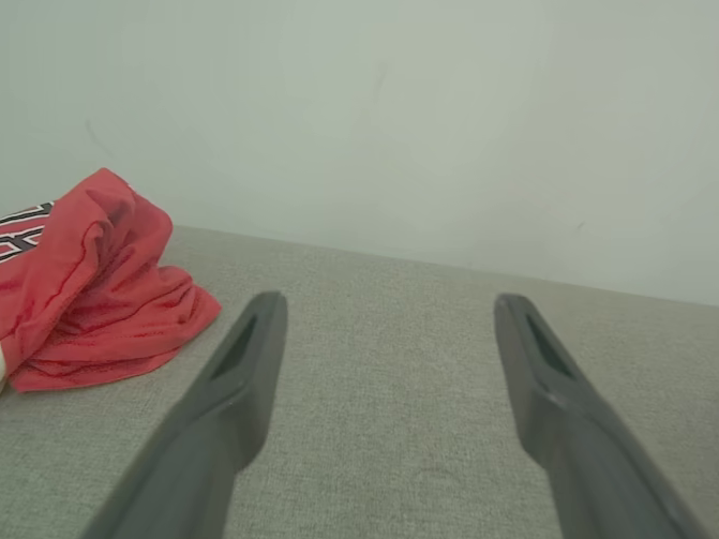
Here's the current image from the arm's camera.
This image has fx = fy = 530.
Give the depth of the spot at pixel column 453, row 219 relative to the camera.

Around 0.637 meters.

Which of the spot at pixel column 611, row 131 or the spot at pixel column 78, row 326 is the shorter distance from the camera?

It's the spot at pixel column 78, row 326.

Distance of the spot at pixel column 351, row 108 from the lens?

Approximately 0.593 meters.

What distance separates the spot at pixel column 84, row 38 from the spot at pixel column 78, row 326?

Close to 0.442 meters.

How far back from the lens is the spot at pixel column 477, row 53?

Roughly 0.562 meters.

How far back from the lens is the spot at pixel column 84, row 38?

Roughly 0.580 meters from the viewpoint.

depth from camera for the spot at pixel column 390, row 56

Around 0.569 meters.

What's the 3D distance the spot at pixel column 611, row 131 to the spot at pixel column 453, row 219?

Roughly 0.201 meters in a straight line.

